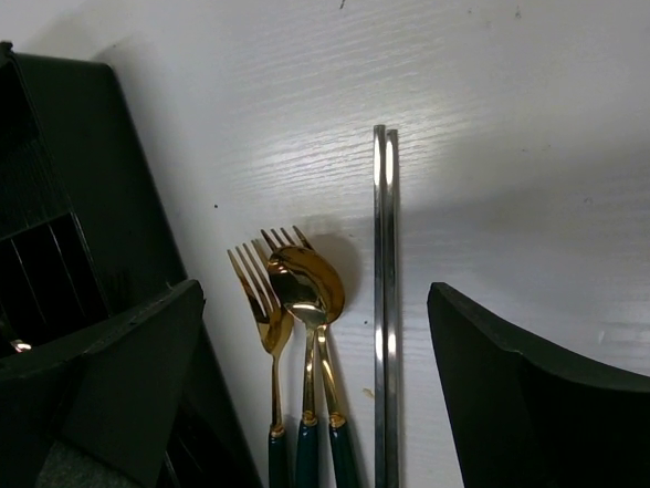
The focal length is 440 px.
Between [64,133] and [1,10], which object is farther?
[1,10]

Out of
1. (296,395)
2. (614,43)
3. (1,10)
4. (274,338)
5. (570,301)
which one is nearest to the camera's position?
(614,43)

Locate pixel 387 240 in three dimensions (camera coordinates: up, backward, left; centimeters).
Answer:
(0.2, -19.0, -2.7)

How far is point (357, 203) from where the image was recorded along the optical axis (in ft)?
0.63

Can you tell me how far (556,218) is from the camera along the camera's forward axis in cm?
15.8

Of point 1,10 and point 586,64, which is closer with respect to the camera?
point 586,64

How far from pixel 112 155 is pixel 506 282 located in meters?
0.20

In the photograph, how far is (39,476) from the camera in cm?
7.0

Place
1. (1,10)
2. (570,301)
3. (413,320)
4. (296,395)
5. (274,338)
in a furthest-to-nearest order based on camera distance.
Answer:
1. (1,10)
2. (296,395)
3. (274,338)
4. (413,320)
5. (570,301)

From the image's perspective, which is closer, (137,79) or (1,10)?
(137,79)

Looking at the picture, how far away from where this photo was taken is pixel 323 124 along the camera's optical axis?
0.623ft

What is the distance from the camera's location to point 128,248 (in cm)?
22.9

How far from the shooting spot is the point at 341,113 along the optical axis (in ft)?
0.61

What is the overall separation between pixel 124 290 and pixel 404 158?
0.501ft

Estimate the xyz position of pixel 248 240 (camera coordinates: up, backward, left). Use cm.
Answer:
(0.2, -22.6, 4.0)

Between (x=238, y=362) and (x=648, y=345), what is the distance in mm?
197

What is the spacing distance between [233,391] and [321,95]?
6.98 inches

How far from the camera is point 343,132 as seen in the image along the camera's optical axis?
0.19m

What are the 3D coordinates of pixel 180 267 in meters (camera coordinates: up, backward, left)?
(-0.013, -0.253, 0.084)

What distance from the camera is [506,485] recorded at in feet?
0.27

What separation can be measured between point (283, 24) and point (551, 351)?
0.545 ft

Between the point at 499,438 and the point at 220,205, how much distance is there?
0.18 m

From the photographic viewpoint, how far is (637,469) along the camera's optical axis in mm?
51
